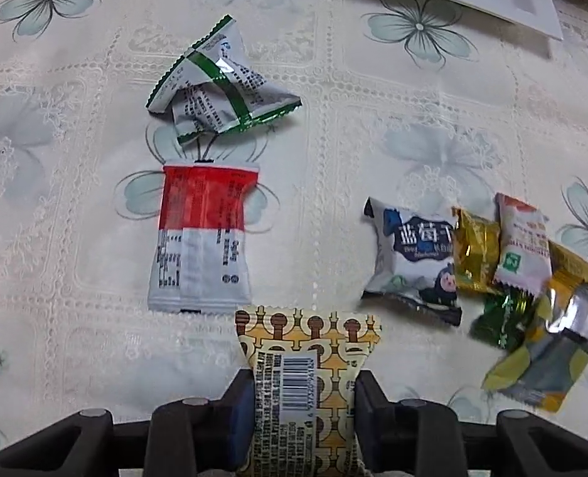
Prompt: Checking: how far is the spot at (x=447, y=304) from the spot at (x=582, y=262)? (Unit: mm) No need to be exact.
Response: distance from the spot at (x=447, y=304) to the spot at (x=582, y=262) is roughly 93 millimetres

Prompt: i need the depth for the spot at (x=447, y=304)
(Unit: mm) No need to be exact.
Response: The photo places the spot at (x=447, y=304) at a depth of 216 millimetres.

Prompt: Please report the distance between the lens and the spot at (x=456, y=390). (Unit: mm) No need to be exact.
Response: Relative to the camera, the spot at (x=456, y=390) sits at a depth of 223 millimetres.

Prompt: camera to the spot at (x=455, y=397) distance pls
(Unit: mm) No need to be exact.
Response: Relative to the camera, the spot at (x=455, y=397) sits at a depth of 222 millimetres.

Prompt: What distance separates the spot at (x=582, y=262) from the camera? (Unit: mm) No need to be exact.
Response: The estimated depth of the spot at (x=582, y=262) from the camera is 231 millimetres.

Prompt: depth of the spot at (x=396, y=248)
(Unit: mm) No need to be exact.
Response: The spot at (x=396, y=248) lies at roughly 213 millimetres from the camera.

